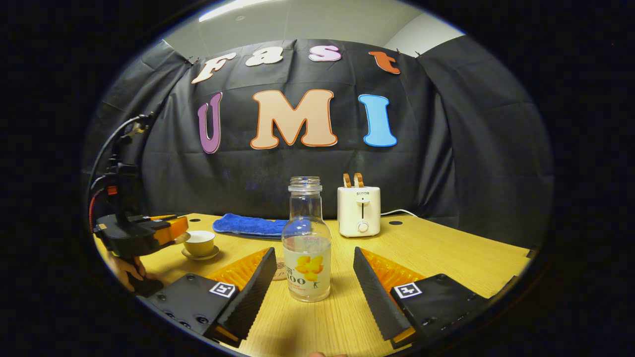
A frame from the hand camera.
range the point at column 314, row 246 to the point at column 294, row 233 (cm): 3.0
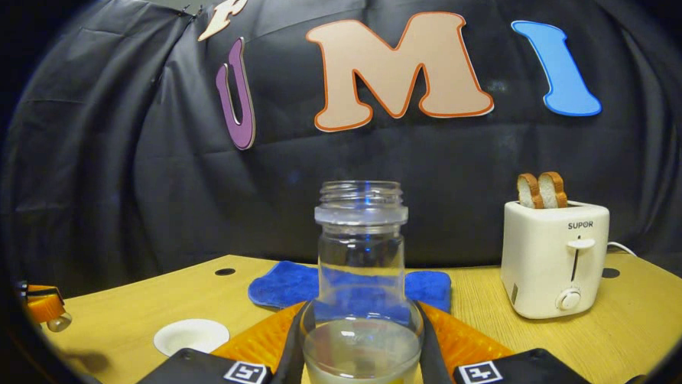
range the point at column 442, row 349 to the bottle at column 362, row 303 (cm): 4.5
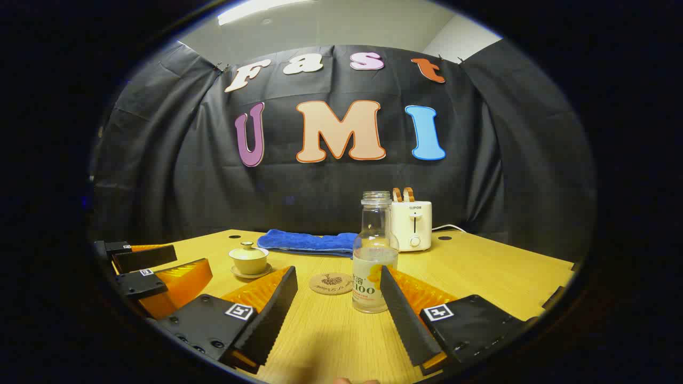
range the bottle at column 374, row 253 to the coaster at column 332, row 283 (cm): 17.8
